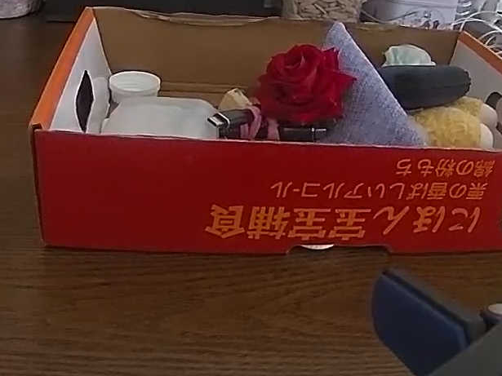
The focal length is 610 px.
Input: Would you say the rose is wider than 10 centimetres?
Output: no
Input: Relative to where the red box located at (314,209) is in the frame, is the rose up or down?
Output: up
